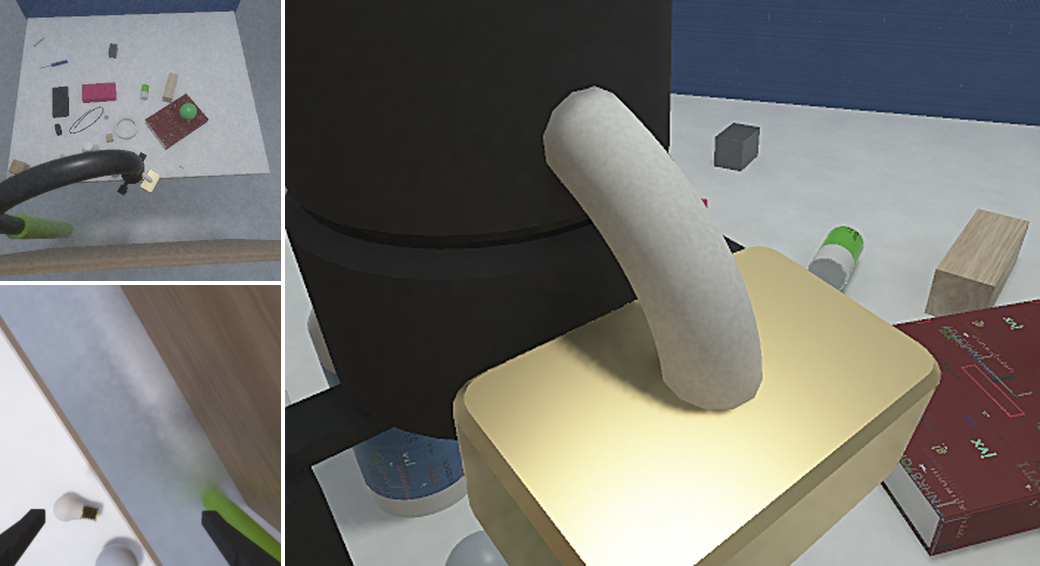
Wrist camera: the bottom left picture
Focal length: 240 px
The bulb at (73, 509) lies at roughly 8.2in from the camera.
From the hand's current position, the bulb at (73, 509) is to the left.
